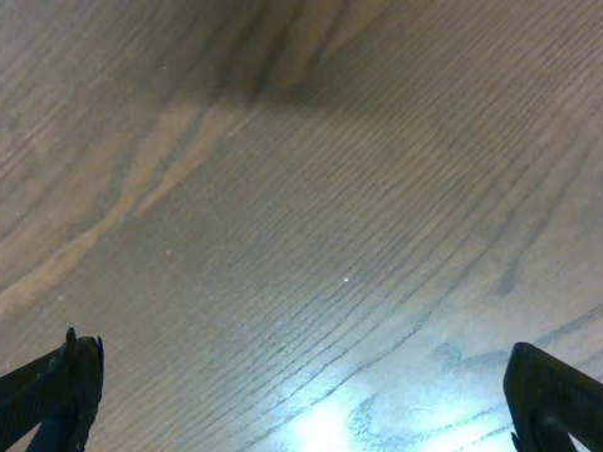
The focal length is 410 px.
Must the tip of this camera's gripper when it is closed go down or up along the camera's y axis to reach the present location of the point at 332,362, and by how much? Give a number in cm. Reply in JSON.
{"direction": "down", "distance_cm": 5.0}

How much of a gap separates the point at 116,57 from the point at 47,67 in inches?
1.86

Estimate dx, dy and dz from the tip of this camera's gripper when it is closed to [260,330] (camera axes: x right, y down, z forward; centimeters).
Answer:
(-2.6, 3.2, 16.2)

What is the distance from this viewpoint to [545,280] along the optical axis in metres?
0.240

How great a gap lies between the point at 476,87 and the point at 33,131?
28.0 centimetres

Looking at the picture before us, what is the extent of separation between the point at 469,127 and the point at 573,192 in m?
0.072

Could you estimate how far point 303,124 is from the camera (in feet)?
0.814

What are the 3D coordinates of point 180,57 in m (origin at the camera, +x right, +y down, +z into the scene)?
(-0.075, -0.105, 0.253)

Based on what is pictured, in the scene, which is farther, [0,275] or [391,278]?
[0,275]

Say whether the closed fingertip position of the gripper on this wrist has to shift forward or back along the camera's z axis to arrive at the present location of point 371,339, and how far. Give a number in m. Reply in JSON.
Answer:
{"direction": "forward", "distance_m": 0.156}

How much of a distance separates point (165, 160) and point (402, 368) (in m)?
0.197

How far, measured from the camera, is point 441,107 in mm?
240

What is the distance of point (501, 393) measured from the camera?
246 millimetres

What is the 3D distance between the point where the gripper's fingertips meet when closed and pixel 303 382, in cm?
17.3

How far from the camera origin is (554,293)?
240mm

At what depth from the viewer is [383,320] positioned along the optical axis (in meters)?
0.250

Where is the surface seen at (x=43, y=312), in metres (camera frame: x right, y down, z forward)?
(-0.171, 0.057, 0.269)

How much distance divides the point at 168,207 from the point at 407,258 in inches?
5.97

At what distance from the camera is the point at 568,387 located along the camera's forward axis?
0.074 metres

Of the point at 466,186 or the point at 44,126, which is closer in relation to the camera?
the point at 466,186

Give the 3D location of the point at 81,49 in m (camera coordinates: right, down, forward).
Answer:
(-0.141, -0.113, 0.258)

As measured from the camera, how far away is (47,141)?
0.863 feet

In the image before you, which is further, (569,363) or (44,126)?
(44,126)

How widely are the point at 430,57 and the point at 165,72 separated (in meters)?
0.162

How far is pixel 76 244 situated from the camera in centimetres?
26.5
